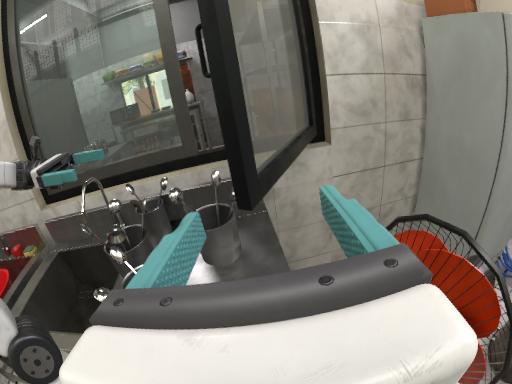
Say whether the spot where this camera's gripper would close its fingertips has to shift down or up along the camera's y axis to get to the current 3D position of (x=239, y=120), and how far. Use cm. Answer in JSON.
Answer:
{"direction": "up", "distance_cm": 18.2}

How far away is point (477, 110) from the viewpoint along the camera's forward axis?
78.5 cm

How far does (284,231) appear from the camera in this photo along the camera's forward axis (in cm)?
142.1

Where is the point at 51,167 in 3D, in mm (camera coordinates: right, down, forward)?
(-480, -57, 420)

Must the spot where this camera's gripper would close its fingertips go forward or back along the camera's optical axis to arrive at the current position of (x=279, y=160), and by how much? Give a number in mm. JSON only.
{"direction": "forward", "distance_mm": 590}

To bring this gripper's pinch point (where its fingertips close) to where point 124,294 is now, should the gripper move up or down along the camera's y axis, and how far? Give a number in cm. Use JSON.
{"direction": "down", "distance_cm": 2.1}

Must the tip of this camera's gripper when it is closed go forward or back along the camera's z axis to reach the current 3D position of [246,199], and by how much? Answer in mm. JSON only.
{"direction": "forward", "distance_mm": 436}

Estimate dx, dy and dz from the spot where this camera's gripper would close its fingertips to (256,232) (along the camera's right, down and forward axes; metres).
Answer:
(-0.002, 0.146, 0.771)

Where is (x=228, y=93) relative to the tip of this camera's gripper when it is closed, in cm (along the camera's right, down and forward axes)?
(-6.4, -23.4, 31.3)

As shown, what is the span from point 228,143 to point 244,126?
0.056 m

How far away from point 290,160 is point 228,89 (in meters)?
0.435

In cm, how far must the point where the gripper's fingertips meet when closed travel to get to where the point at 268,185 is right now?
53.0

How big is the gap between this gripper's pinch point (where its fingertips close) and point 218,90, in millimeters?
412

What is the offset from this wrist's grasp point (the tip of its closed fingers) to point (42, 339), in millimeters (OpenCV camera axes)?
(-397, 255, 72)

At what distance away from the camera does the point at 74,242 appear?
3.494 feet

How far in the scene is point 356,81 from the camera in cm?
109.0

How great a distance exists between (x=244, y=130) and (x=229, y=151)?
2.45 inches

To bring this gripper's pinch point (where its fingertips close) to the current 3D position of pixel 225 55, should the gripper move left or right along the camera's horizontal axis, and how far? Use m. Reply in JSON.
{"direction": "left", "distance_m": 0.070}

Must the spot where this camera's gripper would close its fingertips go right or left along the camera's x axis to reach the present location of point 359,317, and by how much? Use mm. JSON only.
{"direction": "right", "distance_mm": 20}

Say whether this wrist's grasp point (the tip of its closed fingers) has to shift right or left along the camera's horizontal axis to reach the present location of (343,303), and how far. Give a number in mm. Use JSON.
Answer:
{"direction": "right", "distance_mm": 19}
